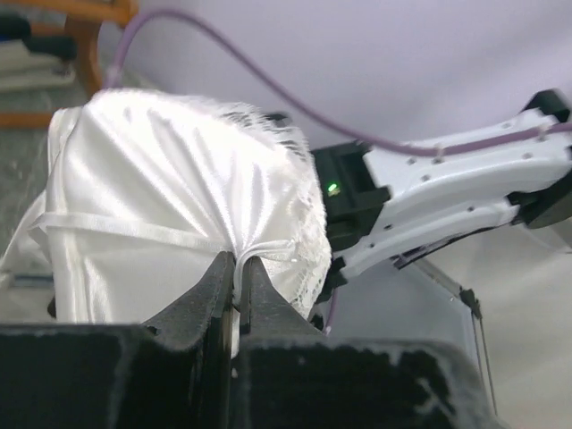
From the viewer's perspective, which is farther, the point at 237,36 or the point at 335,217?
the point at 237,36

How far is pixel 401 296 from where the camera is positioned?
0.76 metres

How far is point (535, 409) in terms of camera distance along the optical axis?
4.016 ft

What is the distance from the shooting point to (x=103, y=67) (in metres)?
0.60

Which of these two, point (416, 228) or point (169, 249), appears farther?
point (416, 228)

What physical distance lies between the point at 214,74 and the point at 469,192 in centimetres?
47.2

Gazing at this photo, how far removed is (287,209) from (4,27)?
0.49 m

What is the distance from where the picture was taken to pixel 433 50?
0.58 metres

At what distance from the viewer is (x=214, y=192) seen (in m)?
0.15

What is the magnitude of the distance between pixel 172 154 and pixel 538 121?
13.32 inches

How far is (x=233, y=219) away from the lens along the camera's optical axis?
0.15 metres

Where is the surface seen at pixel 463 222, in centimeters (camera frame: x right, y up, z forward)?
(18.4, -0.8, 41.6)

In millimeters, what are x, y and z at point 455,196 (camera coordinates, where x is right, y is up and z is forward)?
(152, 16, 358)

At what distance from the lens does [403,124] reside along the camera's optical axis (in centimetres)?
66.0

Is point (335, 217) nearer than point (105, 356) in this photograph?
No

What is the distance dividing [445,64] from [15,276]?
0.62 metres

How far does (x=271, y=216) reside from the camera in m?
0.16

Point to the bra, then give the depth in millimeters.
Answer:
(165, 193), 155 millimeters
